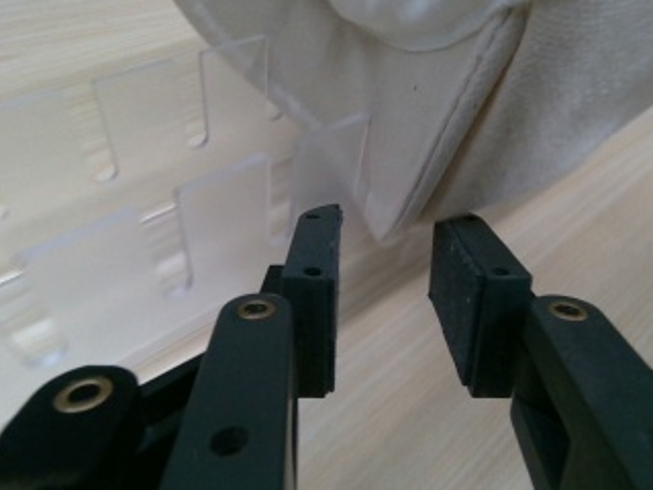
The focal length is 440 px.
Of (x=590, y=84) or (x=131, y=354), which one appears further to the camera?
(x=131, y=354)

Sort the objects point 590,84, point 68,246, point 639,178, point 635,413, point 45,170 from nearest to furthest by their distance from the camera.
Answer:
point 635,413, point 590,84, point 68,246, point 45,170, point 639,178

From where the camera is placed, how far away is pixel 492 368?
8.3 cm

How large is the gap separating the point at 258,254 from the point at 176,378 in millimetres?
98

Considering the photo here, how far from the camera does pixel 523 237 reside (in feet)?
0.69

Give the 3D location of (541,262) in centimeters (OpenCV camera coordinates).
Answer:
(10.1, 0.8, 20.0)

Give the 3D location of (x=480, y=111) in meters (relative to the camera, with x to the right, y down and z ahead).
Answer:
(0.031, -0.027, 0.087)

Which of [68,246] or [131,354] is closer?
[68,246]

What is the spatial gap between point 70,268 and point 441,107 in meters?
0.10

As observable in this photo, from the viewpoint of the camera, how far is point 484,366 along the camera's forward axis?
3.26 inches

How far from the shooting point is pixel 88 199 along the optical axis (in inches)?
7.26

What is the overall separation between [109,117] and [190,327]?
8.2 cm

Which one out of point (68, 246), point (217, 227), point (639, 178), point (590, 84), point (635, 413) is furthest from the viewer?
point (639, 178)

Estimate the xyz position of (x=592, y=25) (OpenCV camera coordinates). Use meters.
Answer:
(0.045, -0.038, 0.072)

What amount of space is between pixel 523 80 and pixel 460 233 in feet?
0.11

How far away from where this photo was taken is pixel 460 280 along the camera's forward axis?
9.0cm

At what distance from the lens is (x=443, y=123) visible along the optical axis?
89 millimetres

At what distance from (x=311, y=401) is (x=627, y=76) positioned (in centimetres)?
13.3

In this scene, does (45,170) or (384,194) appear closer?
(384,194)

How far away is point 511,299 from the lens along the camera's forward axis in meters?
0.08

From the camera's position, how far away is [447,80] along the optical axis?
8.6cm

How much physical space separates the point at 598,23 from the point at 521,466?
13.6 cm

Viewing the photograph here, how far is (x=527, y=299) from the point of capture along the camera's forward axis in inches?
3.07
